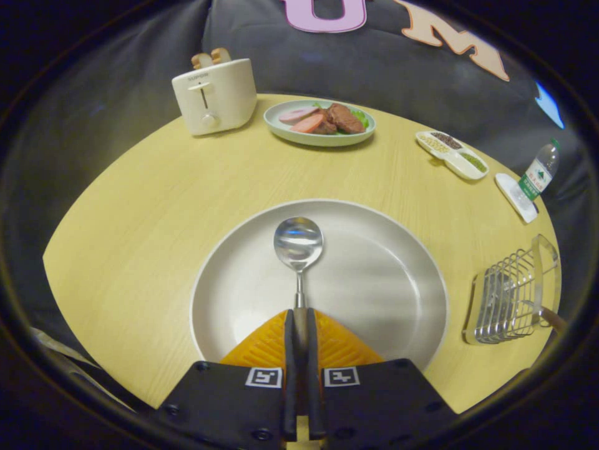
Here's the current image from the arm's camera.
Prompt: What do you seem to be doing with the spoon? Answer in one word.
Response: Holding

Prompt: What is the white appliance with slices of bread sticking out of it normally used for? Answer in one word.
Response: Toasting

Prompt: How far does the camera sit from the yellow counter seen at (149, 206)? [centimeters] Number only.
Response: 24.6

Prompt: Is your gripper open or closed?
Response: It is closed on the spoon's handle.

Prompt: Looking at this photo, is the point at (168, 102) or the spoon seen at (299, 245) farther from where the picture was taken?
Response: point at (168, 102)

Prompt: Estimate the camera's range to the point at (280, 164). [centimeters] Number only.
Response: 28.9

